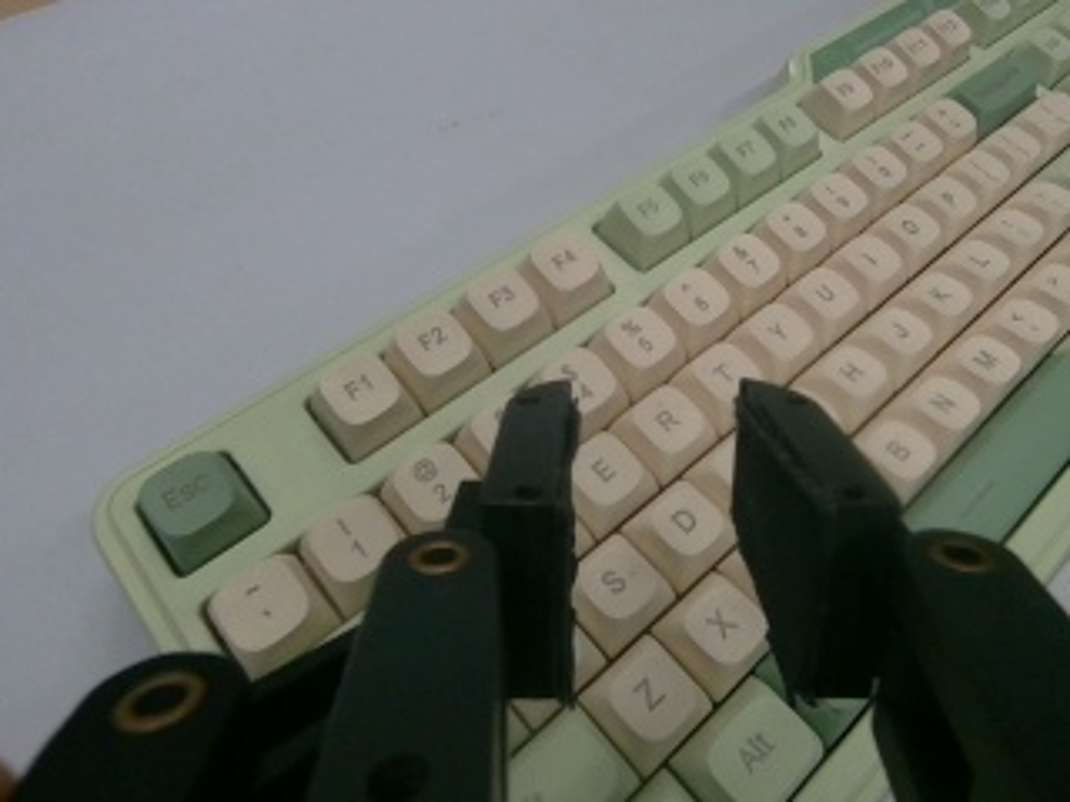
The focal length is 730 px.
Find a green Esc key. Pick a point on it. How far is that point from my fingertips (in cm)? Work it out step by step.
Where the fingertips would meet: pixel (640, 449), depth ≈ 11.4 cm
Green Esc key: pixel (202, 509), depth ≈ 13.6 cm
Forward = object depth − fingertip depth = 13.6 − 11.4 = 2.2 cm
Right of the fingertips ≈ -8.0 cm
Down from the fingertips ≈ 1.3 cm
Total distance = √(forward² + right² + down²) = √(2.2² + (-8.0)² + 1.3²) = 8.4 cm
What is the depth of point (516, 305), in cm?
16.7
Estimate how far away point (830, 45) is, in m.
0.247
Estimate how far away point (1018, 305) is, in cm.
18.3
